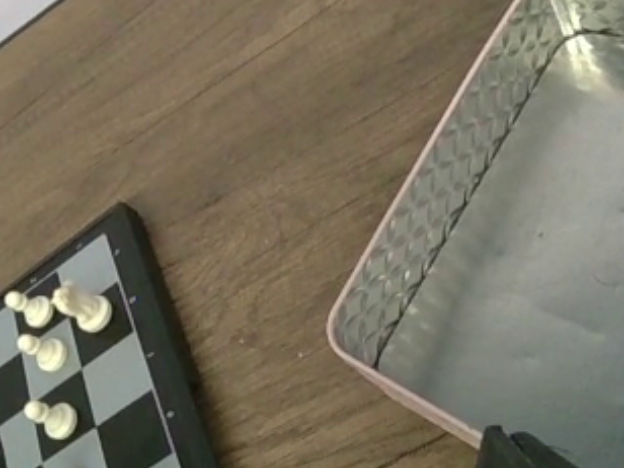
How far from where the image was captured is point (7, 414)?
370 mm

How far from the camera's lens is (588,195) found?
0.31 meters

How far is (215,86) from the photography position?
1.423 feet

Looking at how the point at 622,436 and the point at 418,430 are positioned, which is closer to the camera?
the point at 622,436

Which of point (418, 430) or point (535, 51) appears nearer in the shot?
point (418, 430)

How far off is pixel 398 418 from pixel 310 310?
0.06 meters

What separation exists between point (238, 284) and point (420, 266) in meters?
0.09

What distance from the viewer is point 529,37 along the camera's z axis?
1.047ft

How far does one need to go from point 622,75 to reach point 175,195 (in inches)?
8.53

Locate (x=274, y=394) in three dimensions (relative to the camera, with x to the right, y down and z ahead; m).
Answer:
(-0.016, 0.066, 0.331)

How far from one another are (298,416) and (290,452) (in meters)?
0.01

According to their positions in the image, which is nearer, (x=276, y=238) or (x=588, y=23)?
(x=588, y=23)

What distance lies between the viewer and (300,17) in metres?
0.43

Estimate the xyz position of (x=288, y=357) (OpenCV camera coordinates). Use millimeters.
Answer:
(-10, 52, 336)

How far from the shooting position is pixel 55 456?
0.34 m

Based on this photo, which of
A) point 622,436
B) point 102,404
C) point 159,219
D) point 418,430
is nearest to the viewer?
point 622,436

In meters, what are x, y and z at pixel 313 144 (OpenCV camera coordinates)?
(0.000, -0.043, 0.383)

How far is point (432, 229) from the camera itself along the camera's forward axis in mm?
314

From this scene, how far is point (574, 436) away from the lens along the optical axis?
274mm

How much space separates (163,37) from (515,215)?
0.853 feet

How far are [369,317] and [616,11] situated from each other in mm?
151

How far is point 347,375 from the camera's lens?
0.32 m

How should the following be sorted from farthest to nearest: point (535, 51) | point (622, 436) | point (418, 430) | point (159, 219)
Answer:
point (159, 219)
point (535, 51)
point (418, 430)
point (622, 436)
